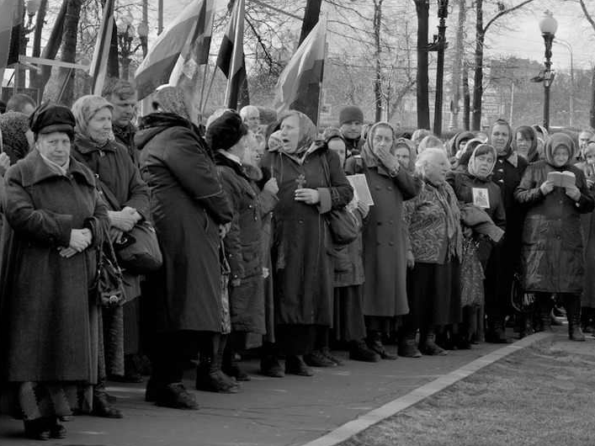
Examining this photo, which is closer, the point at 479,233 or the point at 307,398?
the point at 307,398

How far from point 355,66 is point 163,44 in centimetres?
2140

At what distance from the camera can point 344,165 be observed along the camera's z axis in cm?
1026

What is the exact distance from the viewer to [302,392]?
8.43 m

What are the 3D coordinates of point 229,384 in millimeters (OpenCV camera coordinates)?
(-476, 1132, 8320)

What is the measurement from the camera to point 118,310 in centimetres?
702

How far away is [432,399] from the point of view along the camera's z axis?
810 cm

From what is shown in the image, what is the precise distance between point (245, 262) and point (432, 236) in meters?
2.69

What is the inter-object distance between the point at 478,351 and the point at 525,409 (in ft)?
10.7

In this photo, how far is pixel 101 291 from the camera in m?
6.67

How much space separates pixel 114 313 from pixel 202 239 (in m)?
0.87

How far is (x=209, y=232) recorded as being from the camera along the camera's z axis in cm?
767

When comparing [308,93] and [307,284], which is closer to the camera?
[307,284]

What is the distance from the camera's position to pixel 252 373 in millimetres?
9297

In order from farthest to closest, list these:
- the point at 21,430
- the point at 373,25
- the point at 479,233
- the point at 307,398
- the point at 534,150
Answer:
the point at 373,25 → the point at 534,150 → the point at 479,233 → the point at 307,398 → the point at 21,430

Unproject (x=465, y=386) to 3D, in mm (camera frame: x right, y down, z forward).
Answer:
(1231, 1197, 8724)

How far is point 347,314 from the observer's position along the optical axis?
32.3 ft

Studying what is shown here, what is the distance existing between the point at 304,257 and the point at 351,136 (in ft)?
5.75

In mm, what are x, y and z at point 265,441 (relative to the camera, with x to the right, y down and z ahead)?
(-179, 1221, 6662)

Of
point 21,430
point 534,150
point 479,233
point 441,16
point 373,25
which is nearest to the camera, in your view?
point 21,430

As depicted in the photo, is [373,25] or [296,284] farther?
[373,25]

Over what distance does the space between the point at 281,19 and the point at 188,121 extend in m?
16.9

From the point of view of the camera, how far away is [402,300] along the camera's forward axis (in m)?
10.3
